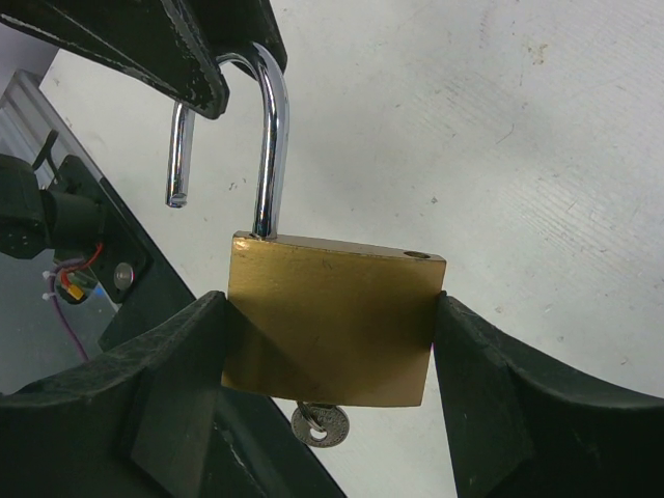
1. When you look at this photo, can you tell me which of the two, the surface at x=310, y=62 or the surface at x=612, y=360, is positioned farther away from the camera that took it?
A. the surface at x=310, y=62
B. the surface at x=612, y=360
A
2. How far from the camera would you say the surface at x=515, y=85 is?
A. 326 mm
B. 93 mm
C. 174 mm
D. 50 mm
A
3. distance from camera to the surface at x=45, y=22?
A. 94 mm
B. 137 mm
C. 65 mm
B
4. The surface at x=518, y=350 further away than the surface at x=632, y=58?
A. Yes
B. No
B
